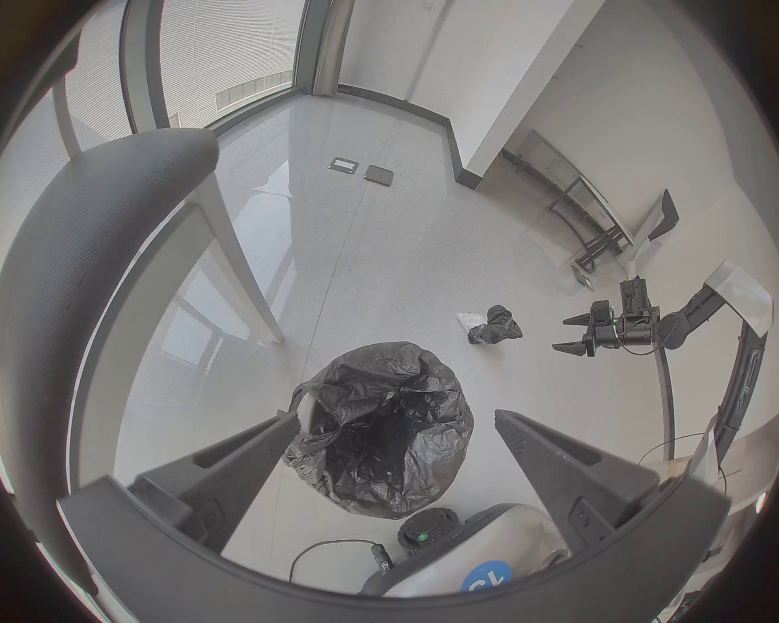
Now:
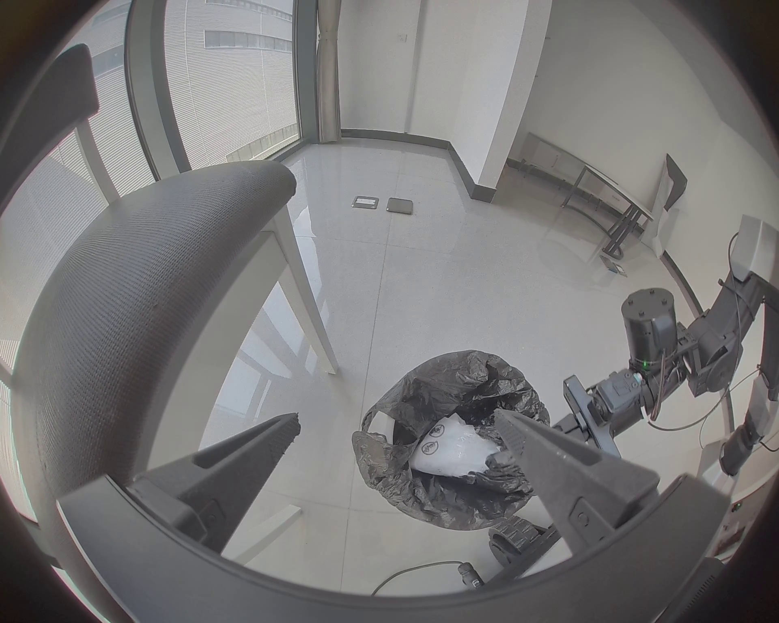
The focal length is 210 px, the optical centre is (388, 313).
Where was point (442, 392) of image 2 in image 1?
[371, 380]
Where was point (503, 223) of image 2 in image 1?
[482, 213]
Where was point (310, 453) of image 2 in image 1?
[248, 419]
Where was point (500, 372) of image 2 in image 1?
[431, 369]
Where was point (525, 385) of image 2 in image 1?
[454, 386]
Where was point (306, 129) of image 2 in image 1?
[301, 78]
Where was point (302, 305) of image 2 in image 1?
[236, 276]
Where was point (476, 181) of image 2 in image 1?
[464, 165]
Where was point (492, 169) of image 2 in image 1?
[483, 157]
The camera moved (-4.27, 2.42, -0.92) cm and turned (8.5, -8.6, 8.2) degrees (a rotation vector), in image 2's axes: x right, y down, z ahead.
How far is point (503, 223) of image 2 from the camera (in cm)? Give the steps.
Same point in image 1: (482, 213)
Lens distortion: too large to triangulate
Depth by eye: about 97.9 cm
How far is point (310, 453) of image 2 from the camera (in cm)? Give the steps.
Same point in image 1: (248, 419)
Lens distortion: too large to triangulate
Depth by eye: about 38.0 cm
